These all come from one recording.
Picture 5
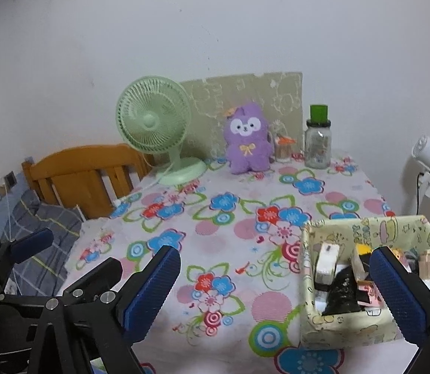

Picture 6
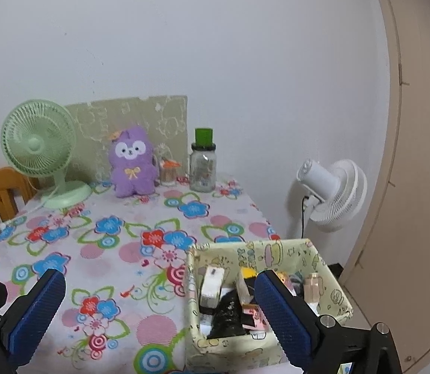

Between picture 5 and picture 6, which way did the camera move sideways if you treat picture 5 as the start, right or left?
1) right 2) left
1
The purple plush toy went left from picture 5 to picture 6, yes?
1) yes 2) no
1
